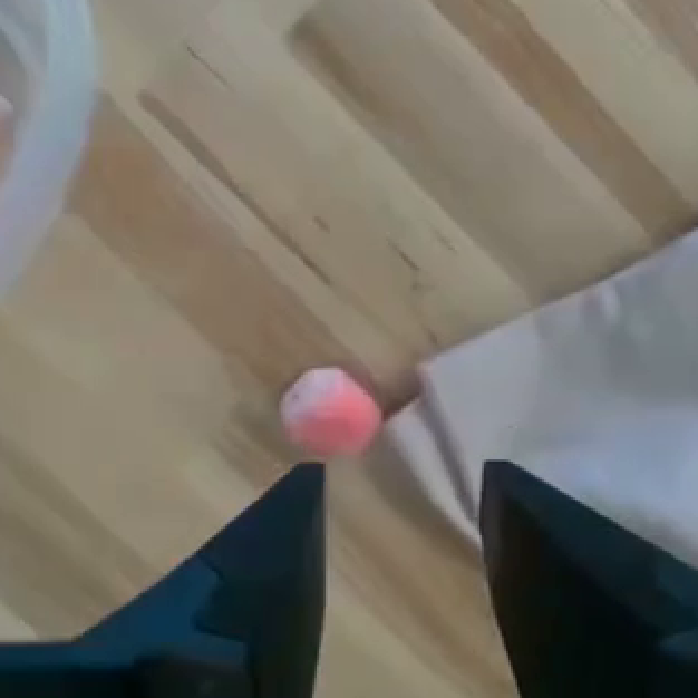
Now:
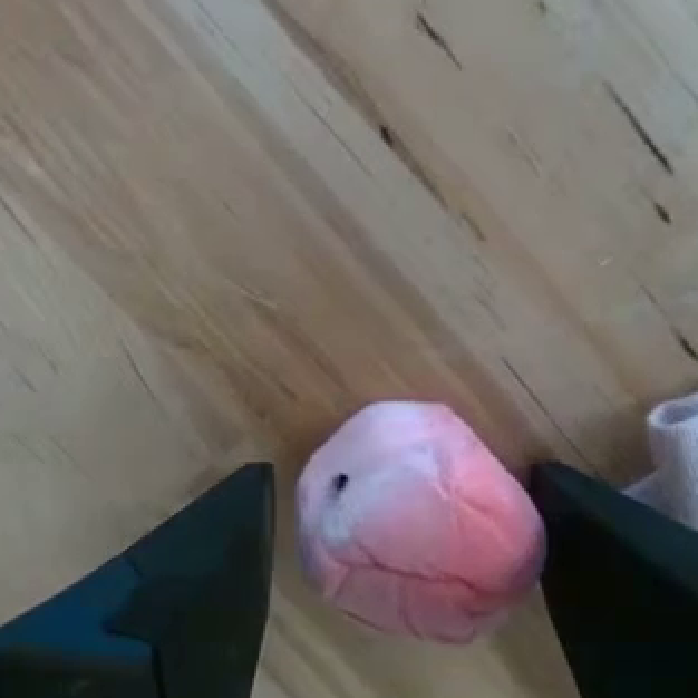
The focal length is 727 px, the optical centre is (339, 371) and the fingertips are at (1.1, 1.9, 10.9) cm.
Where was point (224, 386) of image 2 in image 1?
[246, 368]
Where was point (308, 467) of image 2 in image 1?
[284, 394]
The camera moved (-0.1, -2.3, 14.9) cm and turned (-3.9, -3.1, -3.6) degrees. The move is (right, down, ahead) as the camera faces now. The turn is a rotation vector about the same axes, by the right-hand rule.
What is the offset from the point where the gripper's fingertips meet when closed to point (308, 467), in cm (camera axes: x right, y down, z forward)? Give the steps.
Same point in image 1: (284, 394)
Lens distortion: small
With the camera's turn undone = (284, 394) rotated by (3.9, 3.1, 3.6) degrees = (324, 342)
Disparity in y = 342 − 467 = -125 px
Pixels from centre = 342 − 371 = -29 px
Depth = (focal length × move down − pixels from centre × move ahead) ÷ disparity = (727 × (-2.3) − (-29) × 14.9) ÷ (-125) = (-1672.1 − (-432.1)) ÷ (-125) = -1240 ÷ (-125) = 9.9 cm
Right of the camera = (x − centre x) × depth ÷ focal length = (308 − 339) × 9.9 ÷ 727 = -0.4 cm
Down from the camera = (y − centre y) × depth ÷ focal length = (467 − 371) × 9.9 ÷ 727 = 1.3 cm
From the fingertips = (right, down, depth) − fingertips = (-0.4, 1.3, 9.9) − (1.1, 1.9, 10.9) = (-1.5, -0.6, -1.0) cm
Is that point where the fingertips would close? yes
